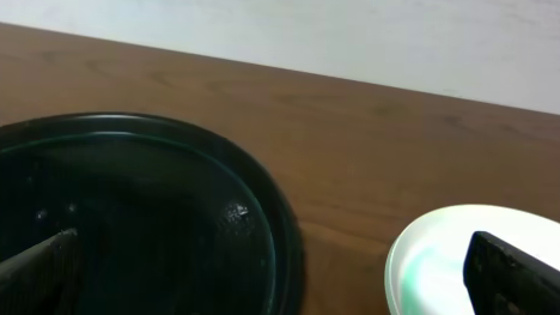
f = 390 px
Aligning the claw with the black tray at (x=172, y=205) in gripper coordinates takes 83 mm to the left and 133 mm down.
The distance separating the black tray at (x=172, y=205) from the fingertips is 258 mm.
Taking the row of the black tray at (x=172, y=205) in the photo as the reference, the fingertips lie below it.
